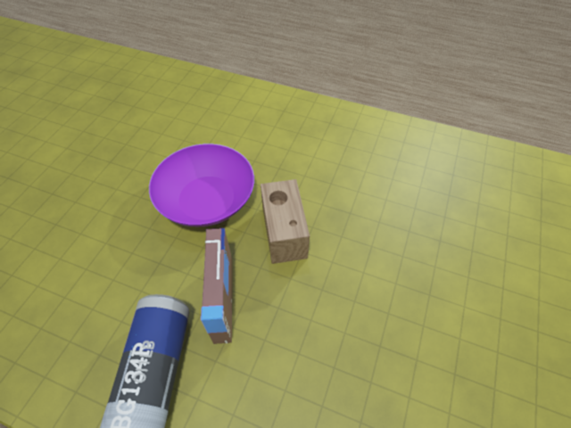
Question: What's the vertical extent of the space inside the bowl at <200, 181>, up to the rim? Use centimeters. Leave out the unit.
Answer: 3.3

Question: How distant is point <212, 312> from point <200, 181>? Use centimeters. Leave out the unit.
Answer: 22.6

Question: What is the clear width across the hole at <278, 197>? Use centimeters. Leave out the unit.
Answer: 2.2

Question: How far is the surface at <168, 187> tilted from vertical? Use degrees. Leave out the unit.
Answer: 47

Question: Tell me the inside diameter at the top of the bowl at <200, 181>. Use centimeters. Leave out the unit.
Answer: 12.7

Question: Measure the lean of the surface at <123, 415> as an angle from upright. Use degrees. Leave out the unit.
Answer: 87

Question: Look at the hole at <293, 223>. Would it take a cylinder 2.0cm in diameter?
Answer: no

